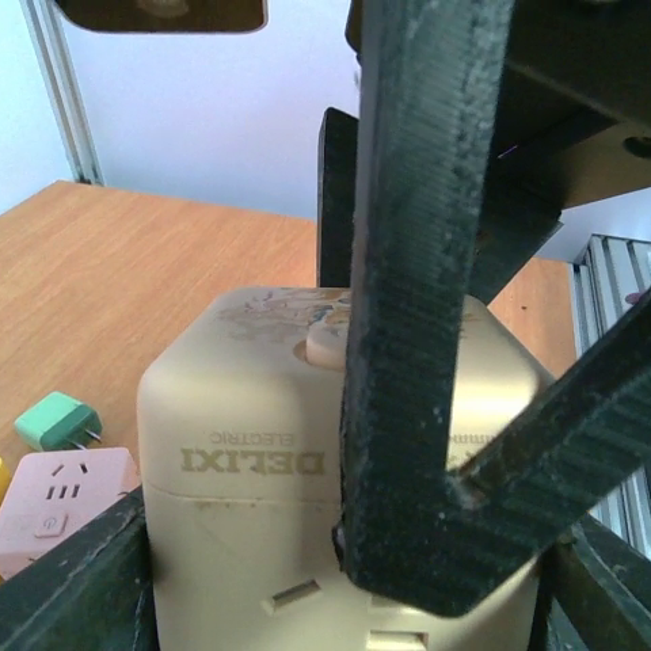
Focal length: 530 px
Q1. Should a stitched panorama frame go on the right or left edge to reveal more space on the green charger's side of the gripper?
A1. left

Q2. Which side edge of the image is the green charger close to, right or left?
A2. left

